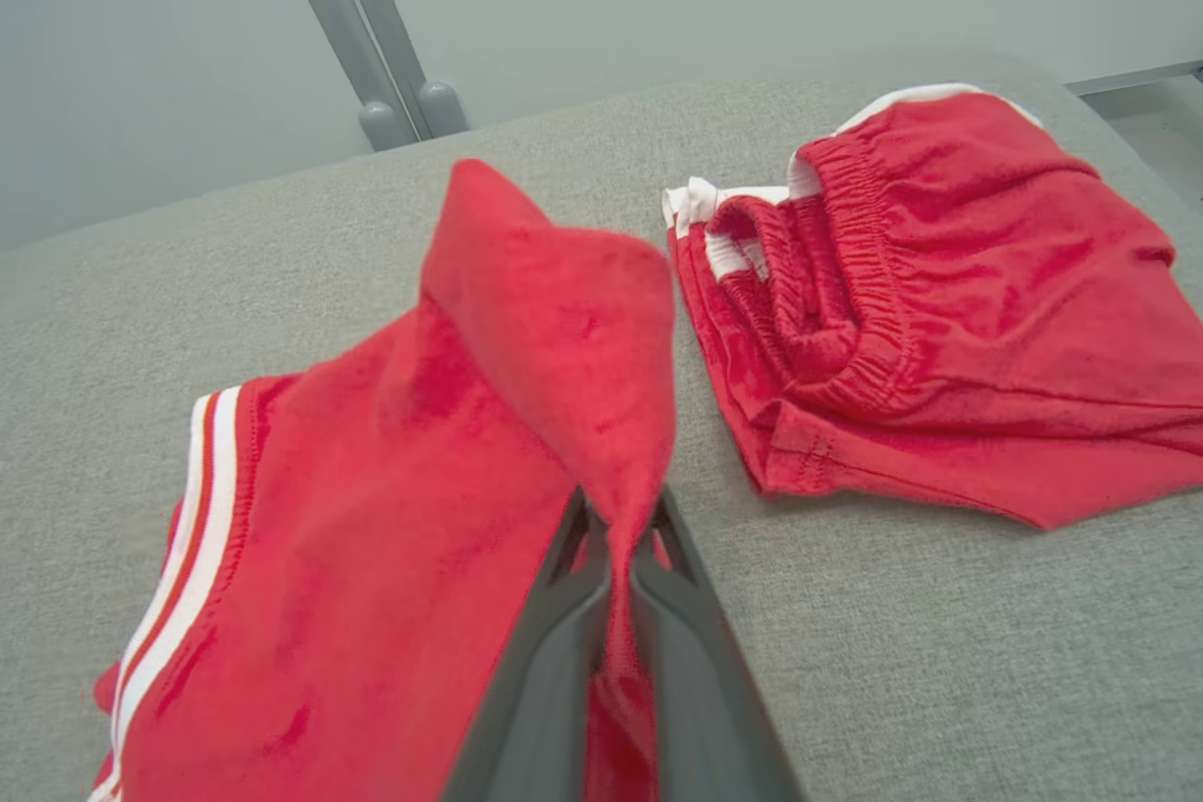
the garment near column 964, row 361 distance from lens: 177 millimetres.
the garment near column 964, row 361 width: 166 millimetres.
